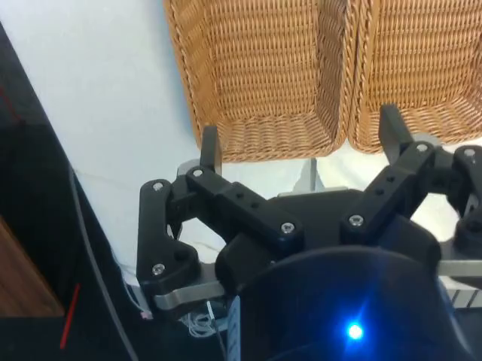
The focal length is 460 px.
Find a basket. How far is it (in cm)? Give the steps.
Position in the image: (266, 65)
Edge pixels: (182, 80), (353, 80)
Apparent span = 353 − 182 = 171 px
Physical span ≈ 19.7 cm
Depth = focal length × physical span / apparent span = 460 × 19.7 / 171 = 53.0 cm
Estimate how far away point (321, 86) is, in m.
0.589
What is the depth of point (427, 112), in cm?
61.3
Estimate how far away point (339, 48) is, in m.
0.510
